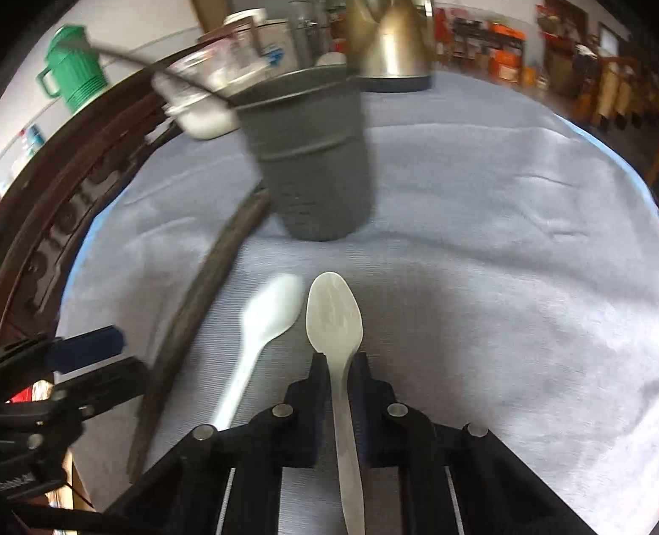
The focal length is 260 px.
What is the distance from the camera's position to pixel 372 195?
0.16m

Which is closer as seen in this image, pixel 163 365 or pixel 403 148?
pixel 163 365

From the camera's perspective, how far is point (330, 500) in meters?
0.07

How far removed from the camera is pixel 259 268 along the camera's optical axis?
0.15m

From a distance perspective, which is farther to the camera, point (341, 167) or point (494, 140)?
point (494, 140)

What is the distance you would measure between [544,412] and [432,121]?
0.849ft

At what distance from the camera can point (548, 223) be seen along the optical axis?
12.5 cm

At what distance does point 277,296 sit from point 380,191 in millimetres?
95

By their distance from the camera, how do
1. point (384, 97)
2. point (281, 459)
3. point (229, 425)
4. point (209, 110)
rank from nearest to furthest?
1. point (281, 459)
2. point (229, 425)
3. point (384, 97)
4. point (209, 110)

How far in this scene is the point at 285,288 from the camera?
0.438 ft

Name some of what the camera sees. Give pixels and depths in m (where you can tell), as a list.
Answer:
- metal kettle (391, 40)
- white spoon (334, 315): 0.119 m
- green jug (74, 74)
- dark grey utensil holder (309, 163): 0.128 m

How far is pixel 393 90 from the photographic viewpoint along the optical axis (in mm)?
313

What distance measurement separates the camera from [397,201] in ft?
0.52

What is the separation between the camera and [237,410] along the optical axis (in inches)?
4.08

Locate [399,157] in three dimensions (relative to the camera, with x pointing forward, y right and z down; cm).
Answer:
(18.6, 5.3, -8.7)

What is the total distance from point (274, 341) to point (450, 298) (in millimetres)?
87

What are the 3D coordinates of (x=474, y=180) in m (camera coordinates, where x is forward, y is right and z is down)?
(0.158, 0.102, -0.064)

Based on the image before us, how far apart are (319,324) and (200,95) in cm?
37.3
